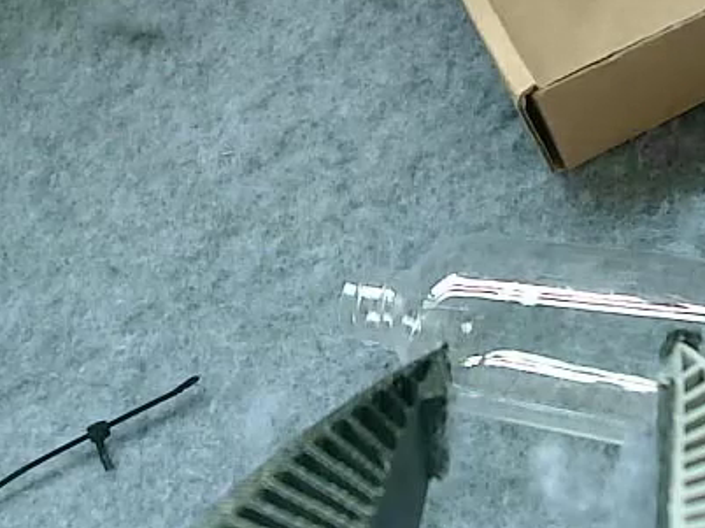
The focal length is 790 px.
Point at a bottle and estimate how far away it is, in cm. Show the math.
Position in the image: (553, 328)
Edges: (583, 435), (610, 249)
Apparent span = sqrt((610 - 583)**2 + (435 - 249)**2) = 188 px
True span ~ 4.6 cm
Depth = focal length * true span / apparent span = 790 * 4.6 / 188 = 19.3 cm
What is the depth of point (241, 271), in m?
0.23
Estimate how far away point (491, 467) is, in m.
0.19
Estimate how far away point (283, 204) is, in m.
0.23
